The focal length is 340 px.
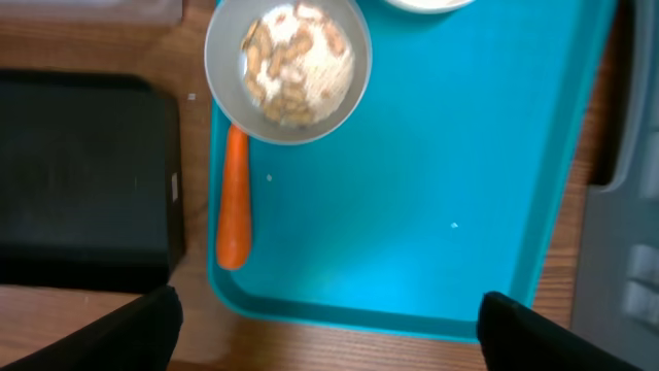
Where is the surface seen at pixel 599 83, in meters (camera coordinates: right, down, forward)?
(0.226, -0.086, 0.278)

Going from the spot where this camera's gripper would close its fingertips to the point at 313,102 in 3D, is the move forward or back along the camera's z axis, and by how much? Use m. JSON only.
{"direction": "forward", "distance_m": 0.176}

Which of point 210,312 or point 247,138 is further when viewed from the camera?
point 210,312

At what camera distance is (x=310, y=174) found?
0.303 meters

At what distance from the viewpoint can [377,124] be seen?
290mm

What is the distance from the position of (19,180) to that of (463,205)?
1.384 feet

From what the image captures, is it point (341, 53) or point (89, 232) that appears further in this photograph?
point (89, 232)

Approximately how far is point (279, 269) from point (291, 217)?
0.178 feet

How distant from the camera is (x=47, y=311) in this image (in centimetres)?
35.1

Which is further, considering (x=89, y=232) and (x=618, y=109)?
(x=89, y=232)

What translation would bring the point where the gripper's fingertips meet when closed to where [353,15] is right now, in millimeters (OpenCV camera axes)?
(17, -153, 139)

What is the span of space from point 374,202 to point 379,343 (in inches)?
5.94

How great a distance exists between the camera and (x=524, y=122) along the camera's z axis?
284mm

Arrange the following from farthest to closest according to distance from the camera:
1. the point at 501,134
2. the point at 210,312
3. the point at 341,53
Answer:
1. the point at 210,312
2. the point at 501,134
3. the point at 341,53

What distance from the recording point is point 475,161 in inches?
11.54

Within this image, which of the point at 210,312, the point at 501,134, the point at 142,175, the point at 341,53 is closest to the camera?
the point at 341,53

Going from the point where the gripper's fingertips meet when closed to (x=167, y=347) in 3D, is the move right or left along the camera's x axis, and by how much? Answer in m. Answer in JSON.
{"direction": "left", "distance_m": 0.043}

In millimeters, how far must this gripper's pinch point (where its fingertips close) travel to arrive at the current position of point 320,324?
243

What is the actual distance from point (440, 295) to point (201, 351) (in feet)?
0.836

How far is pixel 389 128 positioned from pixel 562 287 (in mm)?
227

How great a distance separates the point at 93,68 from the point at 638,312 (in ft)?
1.606

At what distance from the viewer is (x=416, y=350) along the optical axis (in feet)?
1.117

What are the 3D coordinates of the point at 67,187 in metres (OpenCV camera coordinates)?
(-0.253, 0.001, 0.318)

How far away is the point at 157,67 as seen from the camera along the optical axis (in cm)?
29.0

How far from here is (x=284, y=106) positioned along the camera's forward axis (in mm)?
279

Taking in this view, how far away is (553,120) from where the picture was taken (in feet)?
0.925

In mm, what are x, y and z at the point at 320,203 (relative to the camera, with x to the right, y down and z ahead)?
(-9, 16, 308)
